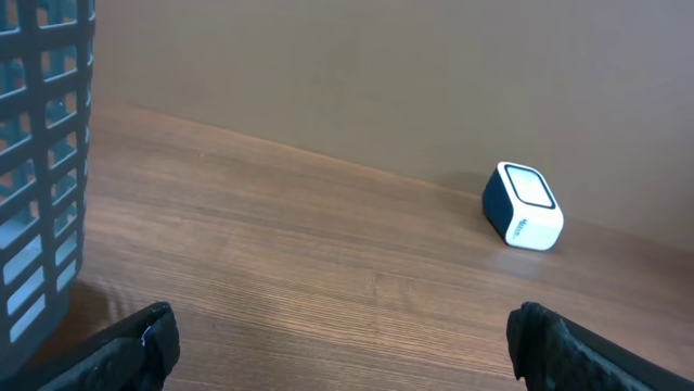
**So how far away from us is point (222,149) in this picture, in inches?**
21.0 inches

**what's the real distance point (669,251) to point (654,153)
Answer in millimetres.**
209 millimetres

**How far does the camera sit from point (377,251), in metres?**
0.423 metres

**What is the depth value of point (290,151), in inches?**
23.4 inches

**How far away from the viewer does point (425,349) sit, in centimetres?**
31.9 centimetres

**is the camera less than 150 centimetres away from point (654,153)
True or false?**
true

